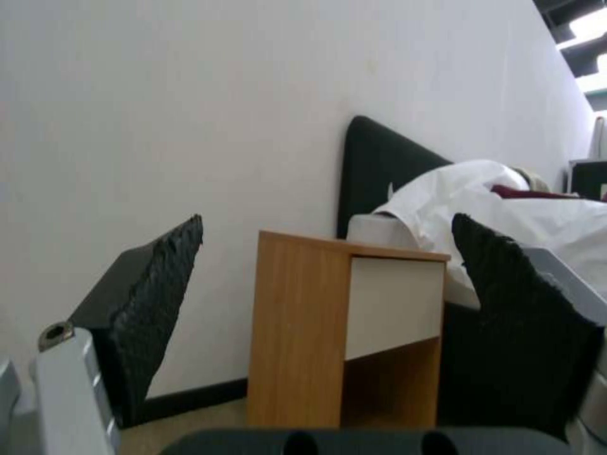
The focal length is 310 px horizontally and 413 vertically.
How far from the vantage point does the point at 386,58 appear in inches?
54.20

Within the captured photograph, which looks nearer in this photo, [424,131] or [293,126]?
[293,126]

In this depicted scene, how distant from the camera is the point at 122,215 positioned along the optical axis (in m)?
0.79

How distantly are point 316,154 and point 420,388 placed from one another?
2.281 feet

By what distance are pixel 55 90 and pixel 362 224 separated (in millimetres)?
885

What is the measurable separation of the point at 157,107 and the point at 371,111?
870mm

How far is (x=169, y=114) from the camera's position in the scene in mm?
853

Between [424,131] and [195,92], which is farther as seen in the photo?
[424,131]

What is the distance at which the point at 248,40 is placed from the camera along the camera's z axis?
3.228 feet

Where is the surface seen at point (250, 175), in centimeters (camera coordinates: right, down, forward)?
(-17.7, -12.7, 101.5)

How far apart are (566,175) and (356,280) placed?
373.8 centimetres

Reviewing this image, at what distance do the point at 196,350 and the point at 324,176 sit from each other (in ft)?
2.15

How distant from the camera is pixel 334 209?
1.25m

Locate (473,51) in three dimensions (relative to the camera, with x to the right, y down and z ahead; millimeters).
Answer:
(1013, -786, 1825)

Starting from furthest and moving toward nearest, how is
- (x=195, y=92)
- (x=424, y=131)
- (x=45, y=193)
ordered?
(x=424, y=131), (x=195, y=92), (x=45, y=193)

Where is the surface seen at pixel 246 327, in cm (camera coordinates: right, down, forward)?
(-19.2, 25.2, 102.9)

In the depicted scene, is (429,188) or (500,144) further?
(500,144)

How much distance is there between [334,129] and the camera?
4.016ft

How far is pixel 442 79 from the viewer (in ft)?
5.38

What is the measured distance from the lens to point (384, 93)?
1.38 metres

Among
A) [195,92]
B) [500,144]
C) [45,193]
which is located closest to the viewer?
[45,193]

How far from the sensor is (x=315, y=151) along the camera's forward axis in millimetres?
1173

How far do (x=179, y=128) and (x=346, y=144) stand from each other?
0.66 m
